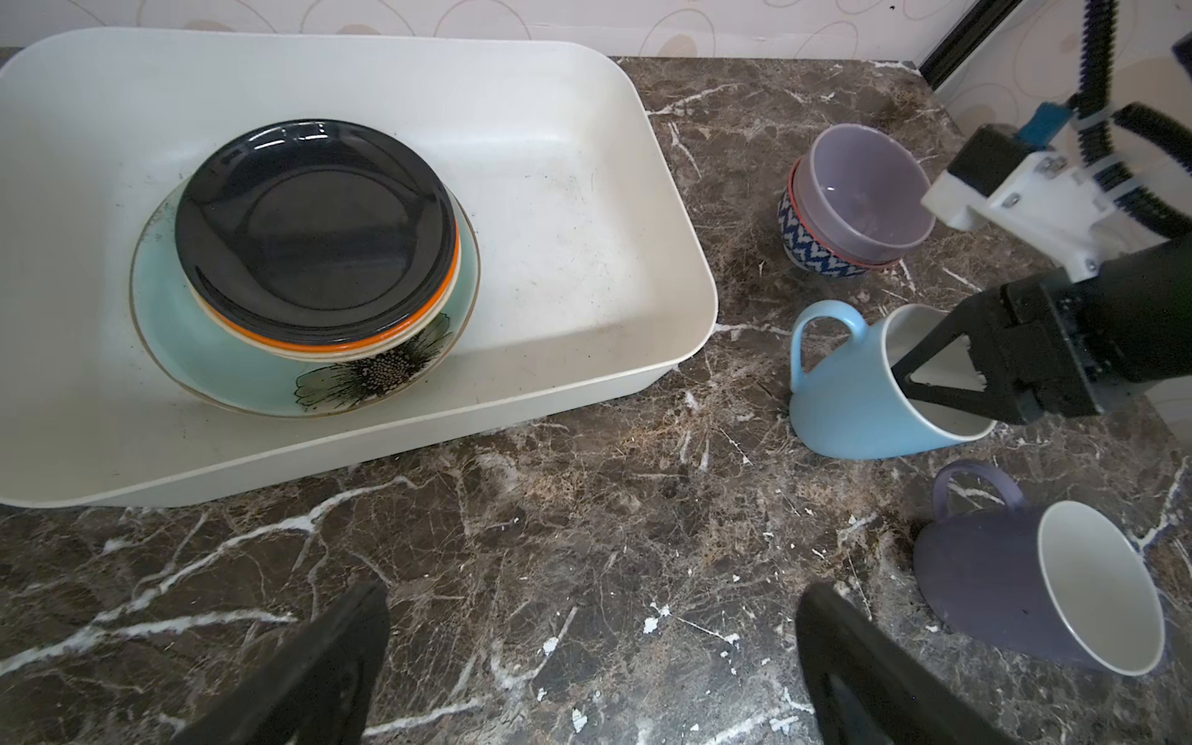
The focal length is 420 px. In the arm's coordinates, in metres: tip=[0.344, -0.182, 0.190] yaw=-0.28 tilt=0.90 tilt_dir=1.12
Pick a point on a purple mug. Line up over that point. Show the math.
Purple mug: at (1037, 578)
Going straight down, the gripper lands at: (526, 587)
Gap right in the image ≈ 0.286 m
Gap up in the image ≈ 0.002 m
Image right, in the arm's axes = (cos(yaw), sin(yaw)) = (cos(-0.28), sin(-0.28)) = (0.961, -0.276)
Image up, in the arm's axes = (-sin(yaw), cos(yaw)) = (0.276, 0.961)
Move = gap right × image right + gap up × image up = 0.286 × (0.961, -0.276) + 0.002 × (0.276, 0.961) = (0.275, -0.077) m
Goal = tip + move = (0.344, -0.182) + (0.275, -0.077) = (0.619, -0.259) m
Length of the move = √(0.275² + (-0.077)²) = 0.286 m
Lined up to begin with (within 0.02 m)? 0.286 ≥ 0.02, so no
